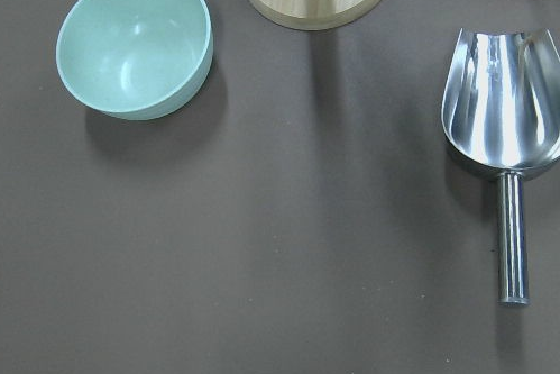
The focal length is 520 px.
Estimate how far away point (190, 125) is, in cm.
46.2
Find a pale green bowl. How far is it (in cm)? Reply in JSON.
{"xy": [135, 46], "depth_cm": 48.1}
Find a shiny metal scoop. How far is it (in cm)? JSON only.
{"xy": [507, 102], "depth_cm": 40.1}
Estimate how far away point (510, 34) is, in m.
0.439
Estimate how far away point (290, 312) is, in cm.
40.6
